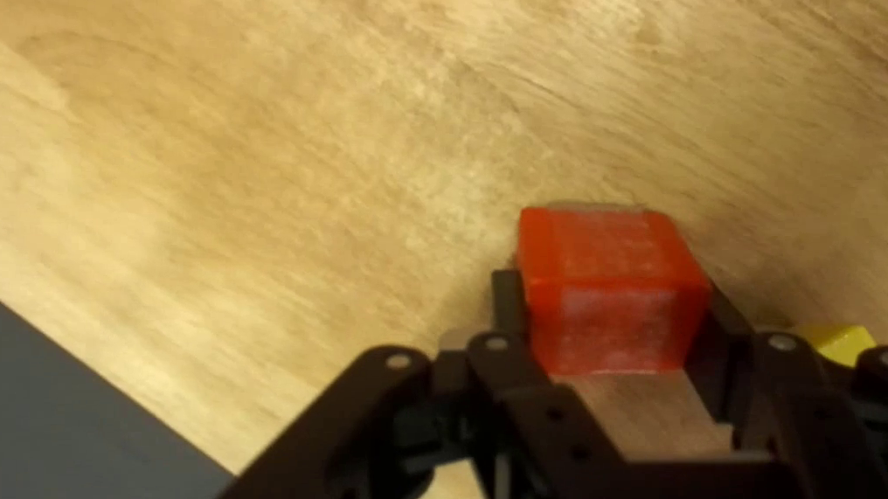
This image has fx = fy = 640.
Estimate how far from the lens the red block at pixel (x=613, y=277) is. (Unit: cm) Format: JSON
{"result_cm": 14.7}

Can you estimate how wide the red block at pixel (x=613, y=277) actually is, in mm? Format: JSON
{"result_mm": 42}

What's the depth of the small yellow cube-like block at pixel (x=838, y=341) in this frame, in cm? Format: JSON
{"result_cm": 15.9}

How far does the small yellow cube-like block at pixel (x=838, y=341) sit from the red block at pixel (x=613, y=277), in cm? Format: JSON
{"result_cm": 6.1}

